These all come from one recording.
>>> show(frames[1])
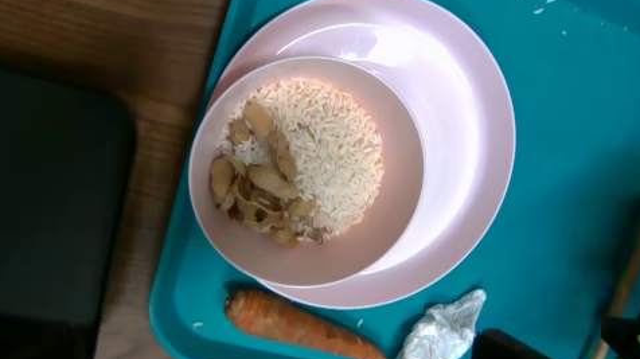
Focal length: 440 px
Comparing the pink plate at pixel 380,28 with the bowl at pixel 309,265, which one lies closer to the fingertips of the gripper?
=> the bowl
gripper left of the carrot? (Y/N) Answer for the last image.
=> N
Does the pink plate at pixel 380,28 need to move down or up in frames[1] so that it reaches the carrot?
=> down
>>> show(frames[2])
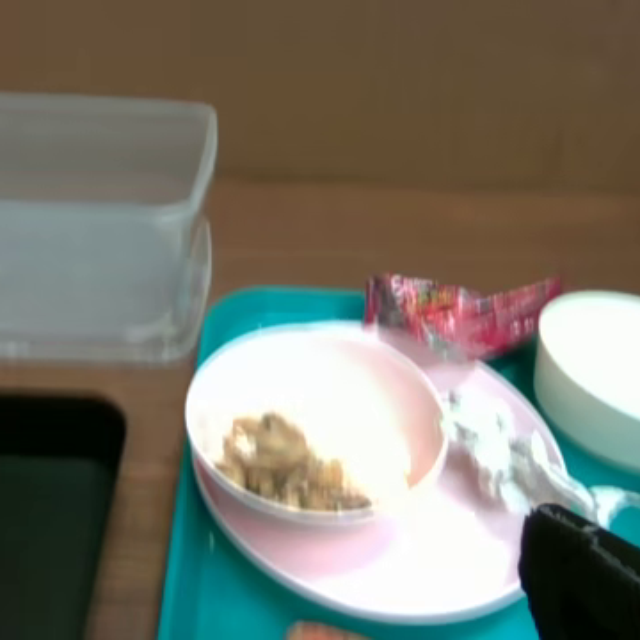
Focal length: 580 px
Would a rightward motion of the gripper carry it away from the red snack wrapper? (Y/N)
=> N
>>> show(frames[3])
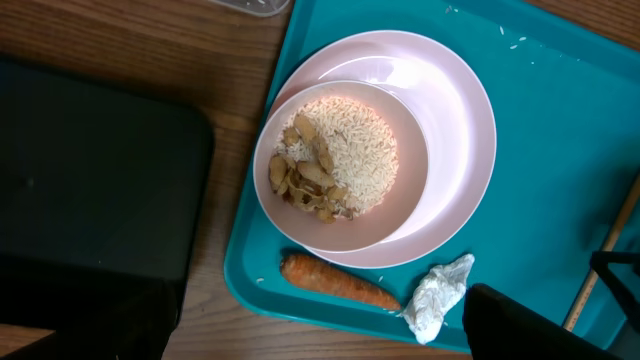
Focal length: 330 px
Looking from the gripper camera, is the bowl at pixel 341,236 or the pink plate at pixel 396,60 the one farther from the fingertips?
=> the pink plate
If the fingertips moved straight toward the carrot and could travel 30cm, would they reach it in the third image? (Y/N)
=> Y
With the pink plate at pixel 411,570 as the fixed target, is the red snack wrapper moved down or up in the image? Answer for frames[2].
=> down
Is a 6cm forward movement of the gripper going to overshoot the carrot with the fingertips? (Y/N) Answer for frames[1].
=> N
